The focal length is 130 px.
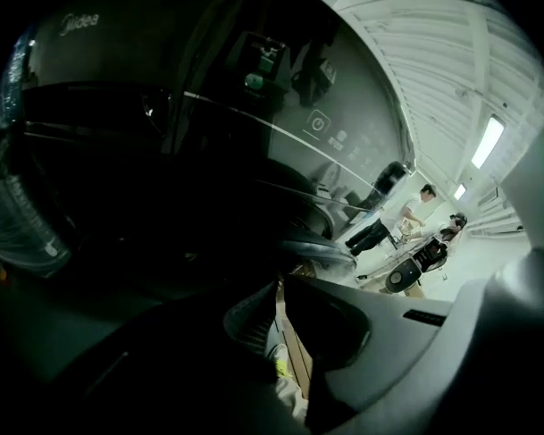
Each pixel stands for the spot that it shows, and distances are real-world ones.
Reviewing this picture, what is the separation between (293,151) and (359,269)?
2.440 metres

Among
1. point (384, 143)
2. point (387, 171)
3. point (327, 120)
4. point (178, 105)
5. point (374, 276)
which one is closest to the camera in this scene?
point (178, 105)

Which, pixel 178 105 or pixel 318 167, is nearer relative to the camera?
pixel 178 105

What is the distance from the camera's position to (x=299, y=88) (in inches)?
2.26

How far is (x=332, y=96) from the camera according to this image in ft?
0.205

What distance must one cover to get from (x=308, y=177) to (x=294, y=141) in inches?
1.53

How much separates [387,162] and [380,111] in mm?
76

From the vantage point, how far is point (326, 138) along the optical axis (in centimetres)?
8.6

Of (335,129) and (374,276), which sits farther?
(374,276)

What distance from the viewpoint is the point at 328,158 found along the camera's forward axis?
101mm

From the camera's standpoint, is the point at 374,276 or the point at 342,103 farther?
the point at 374,276

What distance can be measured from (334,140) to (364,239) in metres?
2.103

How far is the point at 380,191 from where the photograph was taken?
174 mm

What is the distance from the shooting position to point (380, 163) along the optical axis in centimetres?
12.4

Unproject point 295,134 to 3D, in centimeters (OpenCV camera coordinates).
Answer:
(1.5, -5.5, 7.9)

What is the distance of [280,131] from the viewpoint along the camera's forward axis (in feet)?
0.251

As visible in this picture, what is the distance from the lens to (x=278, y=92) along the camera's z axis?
5.8 cm

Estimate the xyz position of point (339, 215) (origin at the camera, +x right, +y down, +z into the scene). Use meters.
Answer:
(0.104, -0.002, 0.192)

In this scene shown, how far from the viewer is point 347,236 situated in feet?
0.997

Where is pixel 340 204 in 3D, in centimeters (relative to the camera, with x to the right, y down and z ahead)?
(9.2, -1.6, 16.8)

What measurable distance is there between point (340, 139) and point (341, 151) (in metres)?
0.011

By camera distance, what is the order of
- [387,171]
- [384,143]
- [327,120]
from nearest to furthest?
[327,120]
[384,143]
[387,171]
